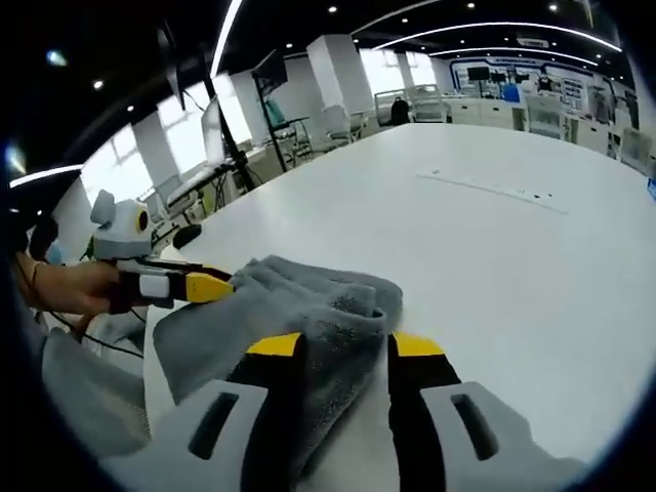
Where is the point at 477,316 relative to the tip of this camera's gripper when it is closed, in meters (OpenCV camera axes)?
(0.101, 0.007, 0.014)

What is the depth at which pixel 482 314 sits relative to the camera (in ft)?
0.46

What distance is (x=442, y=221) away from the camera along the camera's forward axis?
9.99 inches

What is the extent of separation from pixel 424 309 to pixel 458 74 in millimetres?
6955

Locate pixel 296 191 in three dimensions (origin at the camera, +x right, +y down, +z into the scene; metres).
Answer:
(-0.100, -0.116, 0.503)

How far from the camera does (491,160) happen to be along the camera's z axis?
36.7 cm

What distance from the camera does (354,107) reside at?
3.71 meters

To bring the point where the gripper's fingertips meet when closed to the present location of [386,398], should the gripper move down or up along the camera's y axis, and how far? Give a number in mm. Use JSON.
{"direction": "down", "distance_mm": 51}

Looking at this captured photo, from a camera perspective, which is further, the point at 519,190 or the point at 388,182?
the point at 388,182

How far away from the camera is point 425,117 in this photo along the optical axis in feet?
7.52

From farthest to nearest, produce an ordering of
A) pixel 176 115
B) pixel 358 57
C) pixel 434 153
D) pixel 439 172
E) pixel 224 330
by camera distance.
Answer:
pixel 358 57 → pixel 176 115 → pixel 434 153 → pixel 439 172 → pixel 224 330

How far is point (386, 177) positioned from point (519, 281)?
1.065 ft

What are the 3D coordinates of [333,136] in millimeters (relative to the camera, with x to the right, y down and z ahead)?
(-73, -1574, 3054)

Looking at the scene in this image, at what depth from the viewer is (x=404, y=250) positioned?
0.762 feet

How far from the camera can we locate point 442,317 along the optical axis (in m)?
0.15

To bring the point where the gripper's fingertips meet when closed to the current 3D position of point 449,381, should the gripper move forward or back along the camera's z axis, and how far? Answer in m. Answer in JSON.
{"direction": "back", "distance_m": 0.069}

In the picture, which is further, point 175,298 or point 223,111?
point 223,111

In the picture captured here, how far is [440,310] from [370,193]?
260 millimetres

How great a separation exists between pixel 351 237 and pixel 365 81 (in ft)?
15.56

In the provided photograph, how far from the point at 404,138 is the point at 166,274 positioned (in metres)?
0.75

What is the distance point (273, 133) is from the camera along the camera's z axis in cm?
167.0

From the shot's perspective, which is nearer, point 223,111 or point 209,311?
point 209,311

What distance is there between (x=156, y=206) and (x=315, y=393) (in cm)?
429.8

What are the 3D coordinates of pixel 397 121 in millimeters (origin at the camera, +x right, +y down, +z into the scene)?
(729, -1470, 2337)

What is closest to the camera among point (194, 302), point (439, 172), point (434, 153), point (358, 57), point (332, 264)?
point (194, 302)

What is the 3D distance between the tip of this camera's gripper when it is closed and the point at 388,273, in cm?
9.6

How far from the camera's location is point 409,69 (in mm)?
4451
